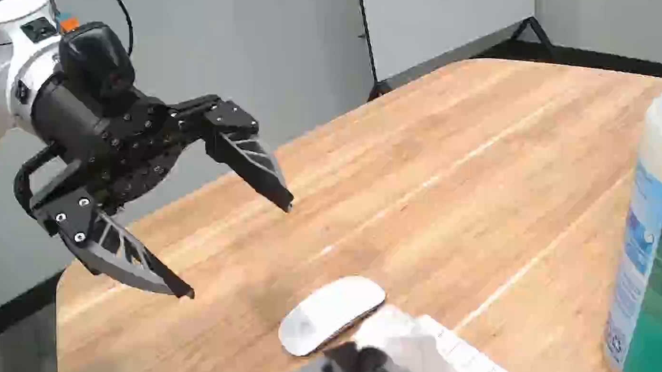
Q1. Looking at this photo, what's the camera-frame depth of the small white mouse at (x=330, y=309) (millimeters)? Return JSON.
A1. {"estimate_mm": 451}

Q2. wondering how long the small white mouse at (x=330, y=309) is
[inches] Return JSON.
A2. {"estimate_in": 4.4}

